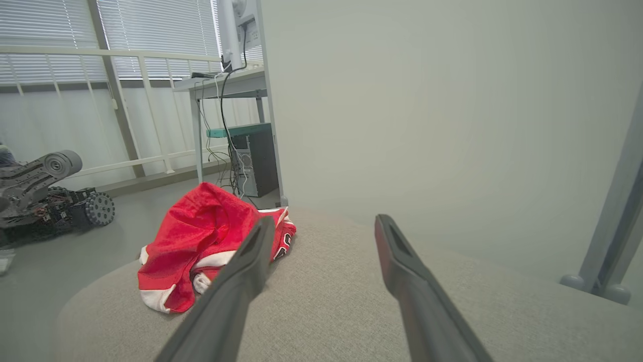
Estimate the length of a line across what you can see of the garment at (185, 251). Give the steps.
True size ≈ 18.1 cm
Endpoints: (138, 278), (258, 210)
Size in the image = √((258 - 138)² + (278 - 210)²) = 138 px
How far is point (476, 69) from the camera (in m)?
0.514
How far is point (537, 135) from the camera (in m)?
0.479
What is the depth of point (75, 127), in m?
1.585
